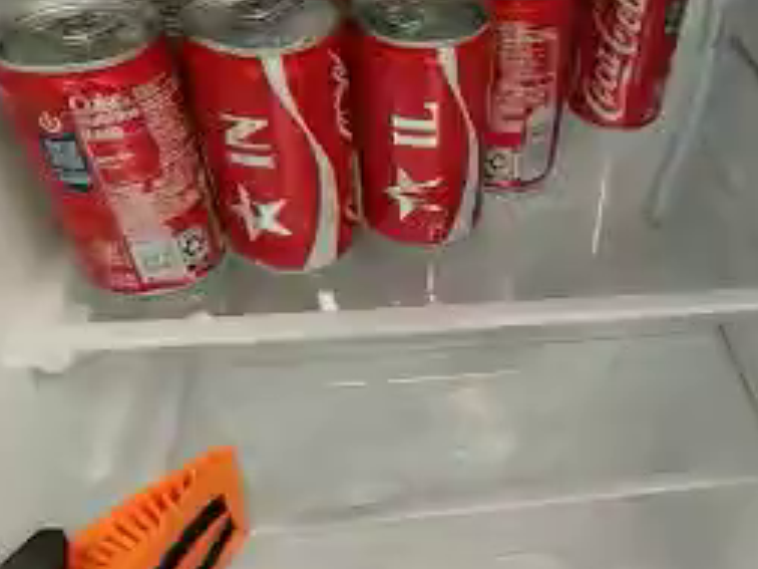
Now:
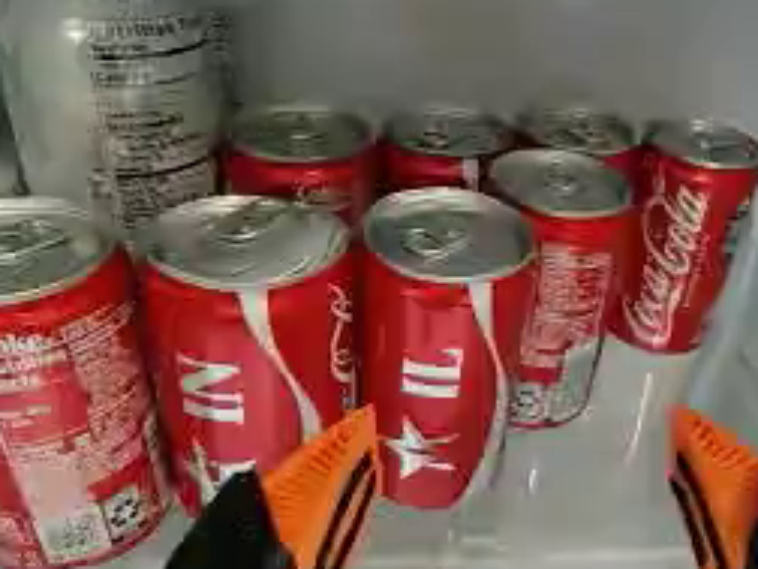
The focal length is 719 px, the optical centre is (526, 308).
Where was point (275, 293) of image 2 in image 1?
[288, 58]
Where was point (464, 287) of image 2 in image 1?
[435, 50]
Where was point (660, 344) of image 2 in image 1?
[615, 120]
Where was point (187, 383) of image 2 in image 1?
[229, 136]
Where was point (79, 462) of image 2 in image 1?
[157, 200]
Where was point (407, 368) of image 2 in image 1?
[396, 123]
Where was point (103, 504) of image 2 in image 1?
[178, 237]
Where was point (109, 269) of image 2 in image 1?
[160, 44]
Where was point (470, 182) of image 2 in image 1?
out of view
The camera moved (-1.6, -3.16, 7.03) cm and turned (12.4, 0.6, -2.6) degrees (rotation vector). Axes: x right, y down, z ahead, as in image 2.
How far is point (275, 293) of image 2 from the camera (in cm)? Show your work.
In image 1: (288, 58)
Lens distortion: small
Without the rotation = (288, 58) rotated by (-12.4, -0.6, 2.6) degrees = (299, 212)
Disparity in y = 212 - 293 = -81 px
Pixels from centre = 212 - 308 = -96 px
Depth = (focal length × move down - pixels from centre × move ahead) / disparity = (719 × (-3.16) - (-96) × 7.03) / (-81) = (-2272.04 - (-674.88)) / (-81) = -1597.16 / (-81) = 19.7 cm
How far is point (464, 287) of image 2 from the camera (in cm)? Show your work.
In image 1: (435, 50)
Lens distortion: small
Without the rotation = (435, 50) rotated by (-12.4, -0.6, 2.6) degrees = (440, 211)
Disparity in y = 211 - 287 = -76 px
Pixels from centre = 211 - 308 = -97 px
Depth = (focal length × move down - pixels from centre × move ahead) / disparity = (719 × (-3.16) - (-97) × 7.03) / (-76) = (-2272.04 - (-681.91)) / (-76) = -1590.13 / (-76) = 20.9 cm
